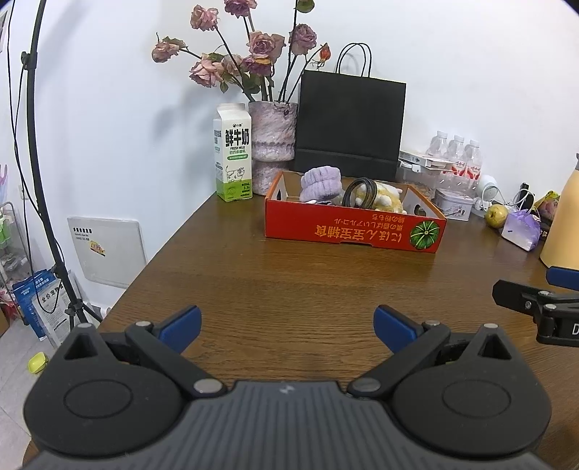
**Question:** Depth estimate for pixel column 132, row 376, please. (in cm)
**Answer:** 5.5 cm

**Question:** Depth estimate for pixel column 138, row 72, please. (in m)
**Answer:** 0.629 m

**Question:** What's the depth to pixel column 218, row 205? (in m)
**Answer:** 0.609 m

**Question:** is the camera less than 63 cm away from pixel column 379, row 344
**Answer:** Yes

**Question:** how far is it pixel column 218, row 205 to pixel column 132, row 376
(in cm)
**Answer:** 57.9 cm

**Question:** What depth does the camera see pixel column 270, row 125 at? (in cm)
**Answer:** 58.2 cm

